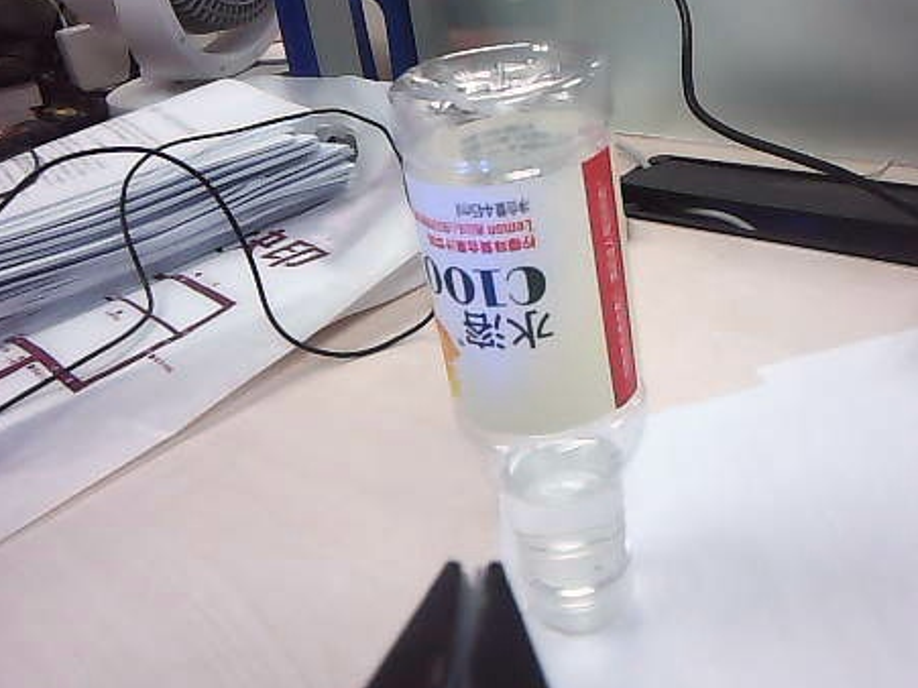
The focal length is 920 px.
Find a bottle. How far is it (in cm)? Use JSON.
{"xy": [501, 127], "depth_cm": 24.9}
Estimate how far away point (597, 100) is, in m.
0.262
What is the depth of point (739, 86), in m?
0.730
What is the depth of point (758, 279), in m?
0.544
